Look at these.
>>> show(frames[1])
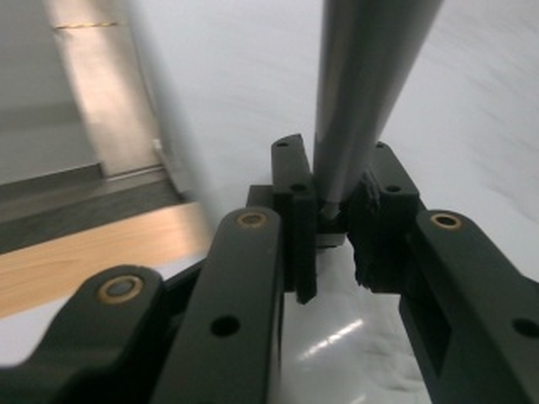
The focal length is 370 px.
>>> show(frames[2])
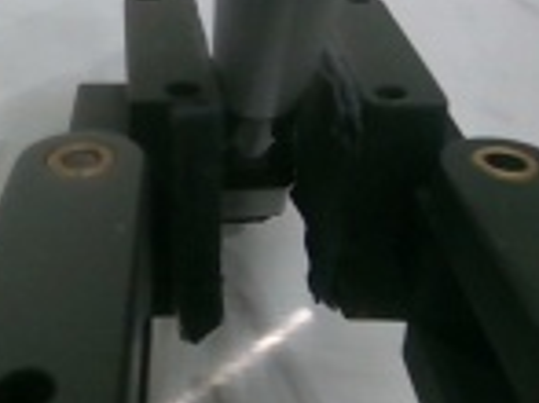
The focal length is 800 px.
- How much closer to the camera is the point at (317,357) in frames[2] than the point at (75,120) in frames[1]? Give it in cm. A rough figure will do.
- 125 cm.
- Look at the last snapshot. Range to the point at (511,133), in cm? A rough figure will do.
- Approx. 16 cm.
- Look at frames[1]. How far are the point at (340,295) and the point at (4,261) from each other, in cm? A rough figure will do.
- Approx. 33 cm.
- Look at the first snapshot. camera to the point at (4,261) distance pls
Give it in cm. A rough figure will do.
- Approx. 33 cm.
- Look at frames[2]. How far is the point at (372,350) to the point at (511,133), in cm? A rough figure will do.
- Approx. 5 cm.
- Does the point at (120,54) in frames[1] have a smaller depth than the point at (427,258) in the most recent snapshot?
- No.
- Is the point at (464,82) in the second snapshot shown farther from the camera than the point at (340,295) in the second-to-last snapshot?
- Yes.
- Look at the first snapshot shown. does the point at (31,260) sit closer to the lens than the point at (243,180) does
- No.
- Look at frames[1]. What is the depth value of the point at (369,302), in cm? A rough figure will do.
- Approx. 12 cm.
